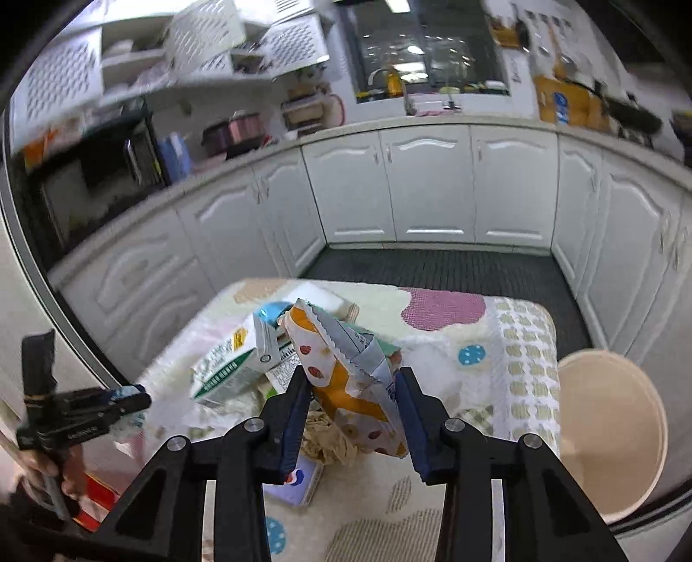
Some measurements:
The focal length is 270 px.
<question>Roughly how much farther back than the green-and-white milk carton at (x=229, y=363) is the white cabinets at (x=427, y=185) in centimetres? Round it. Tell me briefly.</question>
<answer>99 cm behind.</answer>
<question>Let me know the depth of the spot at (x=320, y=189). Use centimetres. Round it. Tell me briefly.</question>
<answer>Roughly 145 cm from the viewpoint.</answer>
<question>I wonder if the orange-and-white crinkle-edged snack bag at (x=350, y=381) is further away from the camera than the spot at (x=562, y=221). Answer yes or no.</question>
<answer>No.</answer>
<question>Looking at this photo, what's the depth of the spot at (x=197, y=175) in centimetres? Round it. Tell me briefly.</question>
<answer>Roughly 73 cm.</answer>
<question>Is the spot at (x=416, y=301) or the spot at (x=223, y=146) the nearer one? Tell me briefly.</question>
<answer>Looks like the spot at (x=416, y=301).</answer>
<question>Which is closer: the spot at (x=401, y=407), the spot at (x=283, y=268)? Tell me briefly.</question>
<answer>The spot at (x=401, y=407) is closest.</answer>
